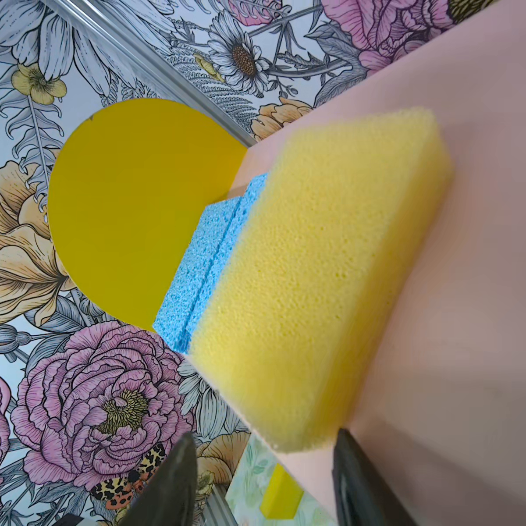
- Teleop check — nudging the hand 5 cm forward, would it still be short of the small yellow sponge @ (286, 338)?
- No.
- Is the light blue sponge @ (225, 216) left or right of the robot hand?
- Left.
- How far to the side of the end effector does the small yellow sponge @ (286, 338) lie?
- Right: 0.9 cm.
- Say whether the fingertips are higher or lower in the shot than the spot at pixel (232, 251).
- Lower.
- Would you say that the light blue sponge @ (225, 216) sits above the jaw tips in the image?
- Yes.
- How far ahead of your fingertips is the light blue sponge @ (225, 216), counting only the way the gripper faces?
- 17.3 cm.
